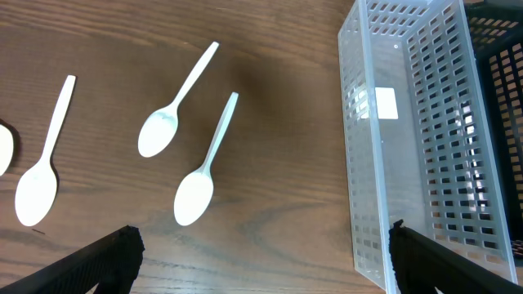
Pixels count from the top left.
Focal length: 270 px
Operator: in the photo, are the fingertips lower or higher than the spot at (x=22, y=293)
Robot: higher
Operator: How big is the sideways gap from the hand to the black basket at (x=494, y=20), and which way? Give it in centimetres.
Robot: 30.2 centimetres to the right
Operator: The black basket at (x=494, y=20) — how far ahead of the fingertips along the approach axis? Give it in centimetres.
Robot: 31.2 centimetres
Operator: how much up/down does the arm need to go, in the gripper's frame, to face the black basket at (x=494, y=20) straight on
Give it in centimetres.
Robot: 7.0 centimetres up
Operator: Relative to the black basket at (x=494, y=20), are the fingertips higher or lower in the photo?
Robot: lower
